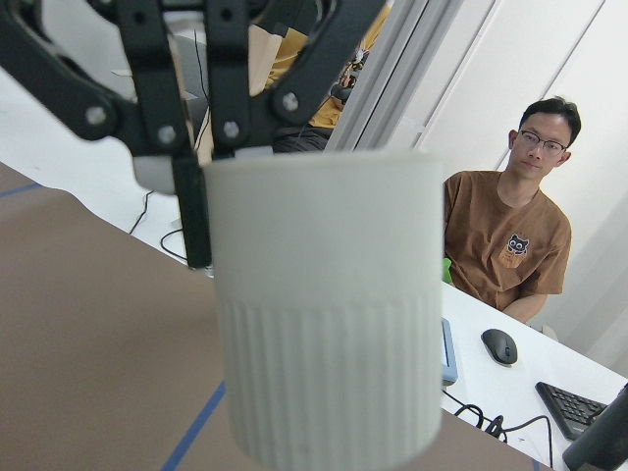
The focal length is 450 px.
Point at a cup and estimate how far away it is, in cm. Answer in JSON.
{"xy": [328, 239], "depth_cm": 11.3}
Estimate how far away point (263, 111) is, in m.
0.150
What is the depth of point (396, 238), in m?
0.117
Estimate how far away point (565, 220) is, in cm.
149.6
